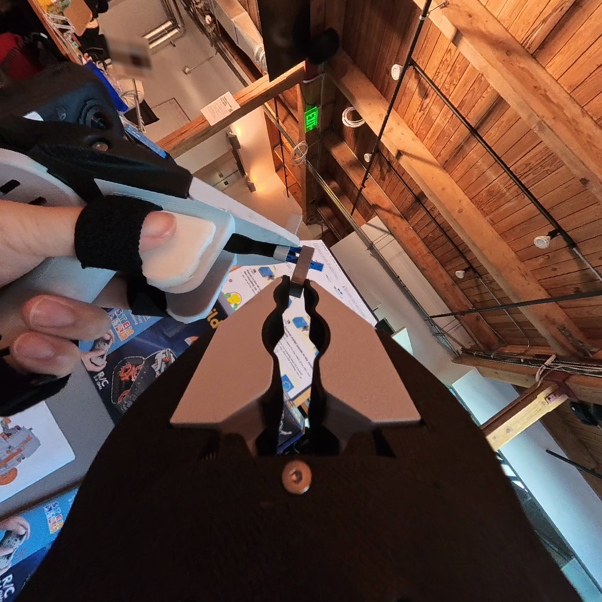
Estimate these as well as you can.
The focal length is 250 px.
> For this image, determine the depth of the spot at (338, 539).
4.2cm
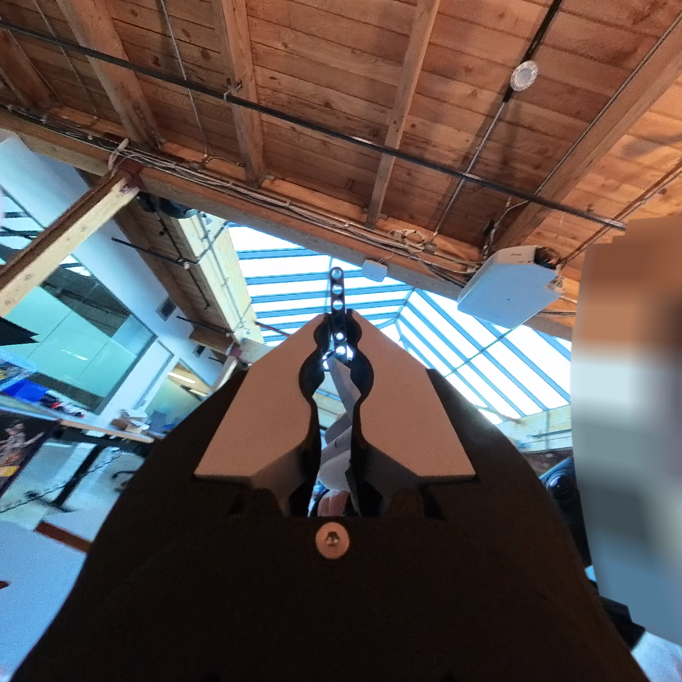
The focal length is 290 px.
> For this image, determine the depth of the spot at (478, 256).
285.4cm
